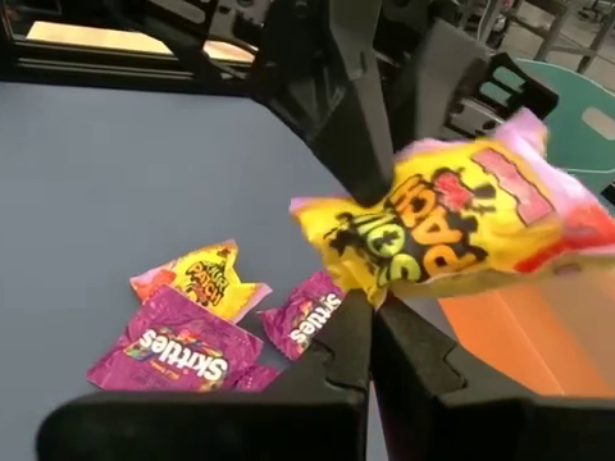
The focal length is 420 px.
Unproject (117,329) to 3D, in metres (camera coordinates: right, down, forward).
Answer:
(-0.122, 0.064, 0.276)

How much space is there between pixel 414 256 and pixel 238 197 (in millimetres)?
310

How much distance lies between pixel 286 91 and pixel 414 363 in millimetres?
118

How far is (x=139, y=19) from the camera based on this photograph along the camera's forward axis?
0.160 m

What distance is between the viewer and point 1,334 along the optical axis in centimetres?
26.1

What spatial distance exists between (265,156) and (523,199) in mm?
372

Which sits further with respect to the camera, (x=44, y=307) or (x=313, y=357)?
(x=44, y=307)

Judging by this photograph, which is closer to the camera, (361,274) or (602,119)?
(361,274)

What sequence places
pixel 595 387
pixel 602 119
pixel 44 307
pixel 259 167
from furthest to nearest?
pixel 602 119, pixel 259 167, pixel 595 387, pixel 44 307

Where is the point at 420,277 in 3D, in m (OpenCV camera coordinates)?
(0.027, 0.011, 0.099)

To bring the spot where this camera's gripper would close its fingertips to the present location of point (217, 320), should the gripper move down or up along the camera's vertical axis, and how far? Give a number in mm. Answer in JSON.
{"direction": "down", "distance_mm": 41}

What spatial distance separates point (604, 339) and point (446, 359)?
331 millimetres

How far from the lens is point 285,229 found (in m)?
0.374

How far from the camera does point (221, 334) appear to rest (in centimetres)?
27.2

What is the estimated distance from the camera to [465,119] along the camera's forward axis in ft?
0.603

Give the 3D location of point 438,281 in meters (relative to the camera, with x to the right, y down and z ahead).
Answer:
(0.032, 0.012, 0.099)

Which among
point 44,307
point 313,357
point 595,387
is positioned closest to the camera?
point 313,357

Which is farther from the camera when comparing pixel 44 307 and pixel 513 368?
pixel 44 307

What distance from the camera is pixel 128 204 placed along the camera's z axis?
36.1cm

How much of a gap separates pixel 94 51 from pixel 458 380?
583 mm

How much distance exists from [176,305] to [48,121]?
0.272 metres

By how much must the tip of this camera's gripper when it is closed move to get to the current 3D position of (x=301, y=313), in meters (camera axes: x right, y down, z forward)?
(-0.021, 0.040, 0.193)

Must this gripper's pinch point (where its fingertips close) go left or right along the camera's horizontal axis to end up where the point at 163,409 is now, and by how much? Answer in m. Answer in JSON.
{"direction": "left", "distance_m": 0.030}

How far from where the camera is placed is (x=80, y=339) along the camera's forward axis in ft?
0.875

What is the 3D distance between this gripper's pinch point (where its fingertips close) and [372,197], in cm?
2.8

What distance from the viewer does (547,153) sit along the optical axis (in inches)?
21.84

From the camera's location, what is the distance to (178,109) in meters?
0.486
